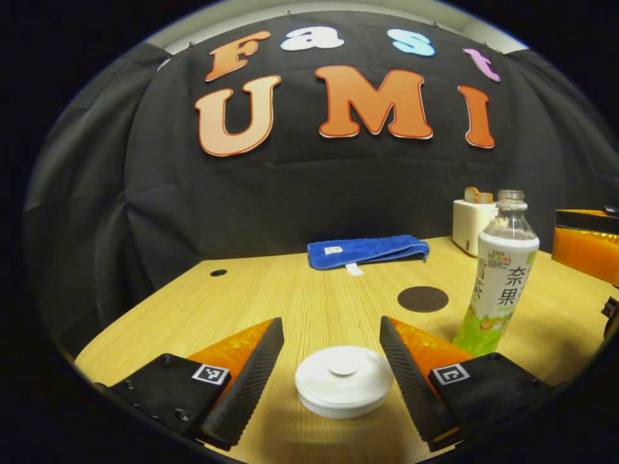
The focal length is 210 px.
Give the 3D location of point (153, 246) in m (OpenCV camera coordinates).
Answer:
(-0.599, 0.057, 0.619)

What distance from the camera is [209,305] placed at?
39.0 centimetres

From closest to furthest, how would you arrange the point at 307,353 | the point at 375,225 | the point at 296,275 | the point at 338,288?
the point at 307,353 < the point at 338,288 < the point at 296,275 < the point at 375,225

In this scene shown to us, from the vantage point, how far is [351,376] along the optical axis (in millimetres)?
125

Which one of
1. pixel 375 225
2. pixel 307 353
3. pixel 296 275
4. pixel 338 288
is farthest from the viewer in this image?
pixel 375 225

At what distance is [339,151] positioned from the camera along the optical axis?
561 mm

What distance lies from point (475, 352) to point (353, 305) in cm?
24.7

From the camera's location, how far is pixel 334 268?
53.7 centimetres

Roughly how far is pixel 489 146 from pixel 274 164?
720 mm

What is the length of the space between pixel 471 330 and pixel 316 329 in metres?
0.228

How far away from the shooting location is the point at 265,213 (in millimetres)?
643

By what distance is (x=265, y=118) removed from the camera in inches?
21.54

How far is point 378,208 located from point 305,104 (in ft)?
1.435

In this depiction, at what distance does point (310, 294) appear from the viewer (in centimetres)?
41.2

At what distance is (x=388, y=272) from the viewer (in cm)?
46.1

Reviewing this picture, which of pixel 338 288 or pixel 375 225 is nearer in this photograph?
pixel 338 288

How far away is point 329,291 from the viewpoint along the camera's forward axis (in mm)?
416

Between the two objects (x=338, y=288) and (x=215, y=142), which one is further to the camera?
(x=215, y=142)

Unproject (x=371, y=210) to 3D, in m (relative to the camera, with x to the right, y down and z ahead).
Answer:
(0.188, -0.076, 0.610)

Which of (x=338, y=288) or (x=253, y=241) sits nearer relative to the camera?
(x=338, y=288)

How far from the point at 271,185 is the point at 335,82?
0.434 meters

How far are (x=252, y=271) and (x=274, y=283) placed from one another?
12.1cm

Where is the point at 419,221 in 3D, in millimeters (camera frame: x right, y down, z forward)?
(357, -41, 604)
